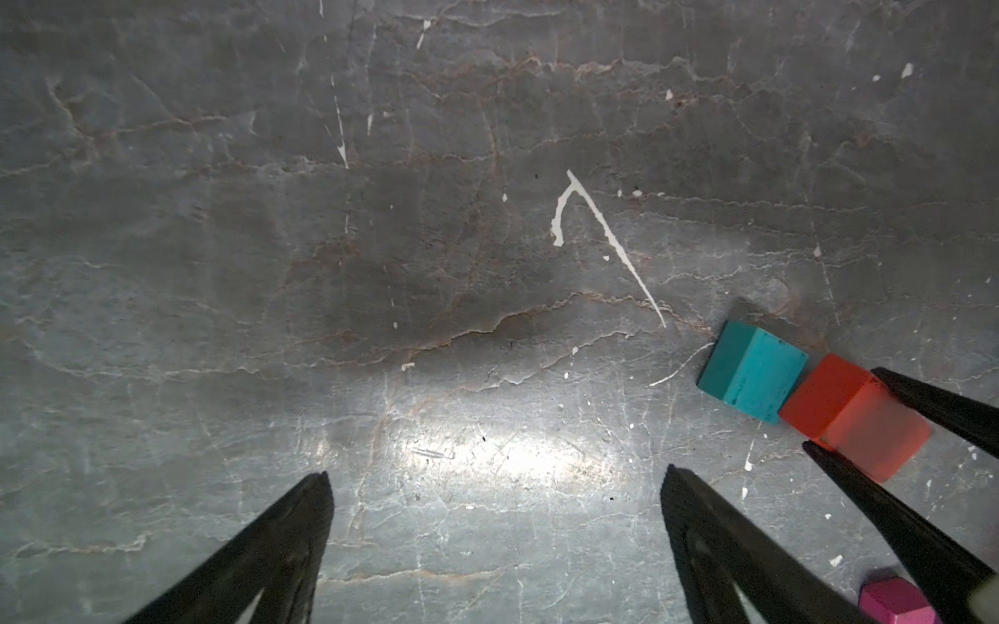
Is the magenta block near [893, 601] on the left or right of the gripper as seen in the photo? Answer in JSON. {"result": "right"}
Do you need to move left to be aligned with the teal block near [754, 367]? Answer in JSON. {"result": false}
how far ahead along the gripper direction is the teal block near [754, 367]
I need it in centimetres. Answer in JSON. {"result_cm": 4.6}
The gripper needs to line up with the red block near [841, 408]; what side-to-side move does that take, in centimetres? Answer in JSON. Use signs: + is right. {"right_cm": 12.8}
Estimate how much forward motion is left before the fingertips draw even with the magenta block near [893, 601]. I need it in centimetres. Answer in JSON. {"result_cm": 3.1}
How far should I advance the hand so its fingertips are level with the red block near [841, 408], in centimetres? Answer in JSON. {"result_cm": 3.6}
